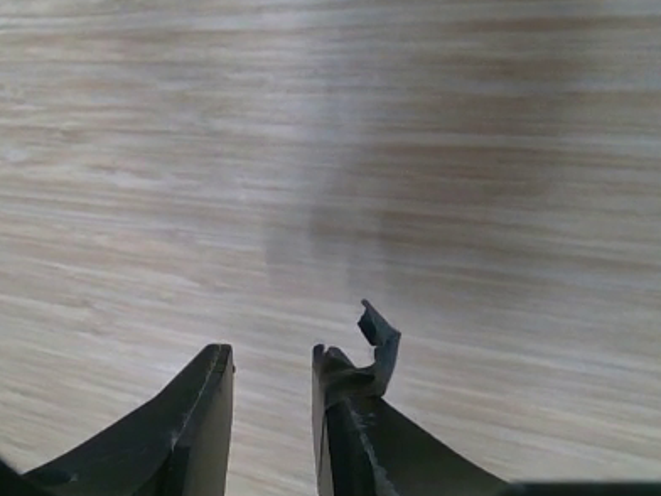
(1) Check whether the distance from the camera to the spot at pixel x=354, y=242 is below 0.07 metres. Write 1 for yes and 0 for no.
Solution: 0
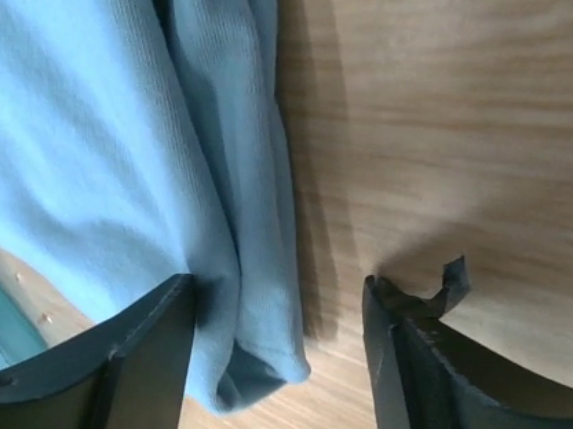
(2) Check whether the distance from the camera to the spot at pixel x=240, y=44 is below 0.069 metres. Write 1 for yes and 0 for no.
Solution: 0
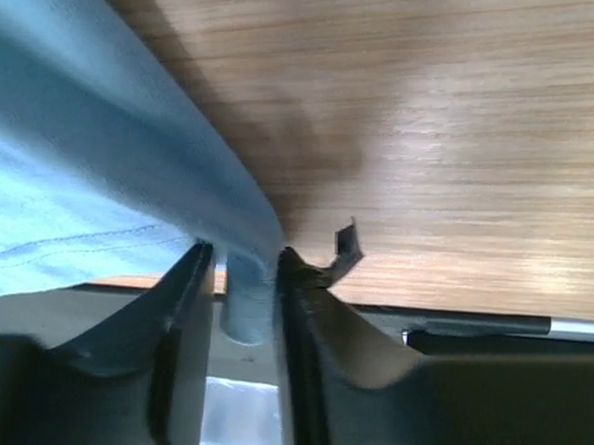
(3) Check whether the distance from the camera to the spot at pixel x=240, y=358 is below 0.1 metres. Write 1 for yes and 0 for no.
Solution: 0
